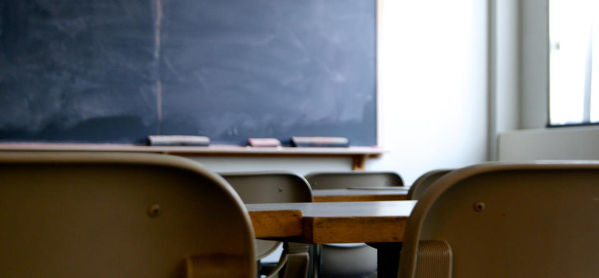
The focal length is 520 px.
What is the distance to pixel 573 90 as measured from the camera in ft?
13.5

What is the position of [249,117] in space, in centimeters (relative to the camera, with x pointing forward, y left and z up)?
(385, 37, 16)

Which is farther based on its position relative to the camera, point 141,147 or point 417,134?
point 417,134

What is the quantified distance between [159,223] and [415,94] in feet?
13.2

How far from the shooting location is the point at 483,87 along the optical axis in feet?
15.4

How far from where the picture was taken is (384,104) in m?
4.28

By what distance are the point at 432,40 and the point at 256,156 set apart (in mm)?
1916

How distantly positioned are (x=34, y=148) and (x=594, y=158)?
3.76 m

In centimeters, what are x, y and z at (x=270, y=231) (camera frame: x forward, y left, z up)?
(80, 5, -14)

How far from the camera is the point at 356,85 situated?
4.14 meters

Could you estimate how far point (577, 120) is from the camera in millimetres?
4047

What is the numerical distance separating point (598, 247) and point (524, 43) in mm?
4363

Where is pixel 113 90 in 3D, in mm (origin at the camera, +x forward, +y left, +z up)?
(3543, 1278, 335)

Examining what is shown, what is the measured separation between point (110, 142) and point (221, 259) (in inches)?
123

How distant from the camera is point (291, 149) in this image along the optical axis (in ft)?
12.4

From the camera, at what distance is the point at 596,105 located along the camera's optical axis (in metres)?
3.91

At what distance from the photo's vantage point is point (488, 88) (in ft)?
15.5

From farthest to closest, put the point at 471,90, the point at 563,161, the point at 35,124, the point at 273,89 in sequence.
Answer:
the point at 471,90 → the point at 273,89 → the point at 35,124 → the point at 563,161

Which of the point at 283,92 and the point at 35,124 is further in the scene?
the point at 283,92

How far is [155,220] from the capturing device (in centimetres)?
60

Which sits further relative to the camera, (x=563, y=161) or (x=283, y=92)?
(x=283, y=92)

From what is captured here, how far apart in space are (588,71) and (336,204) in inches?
144

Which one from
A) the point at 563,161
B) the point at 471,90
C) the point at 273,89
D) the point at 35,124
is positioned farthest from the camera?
the point at 471,90
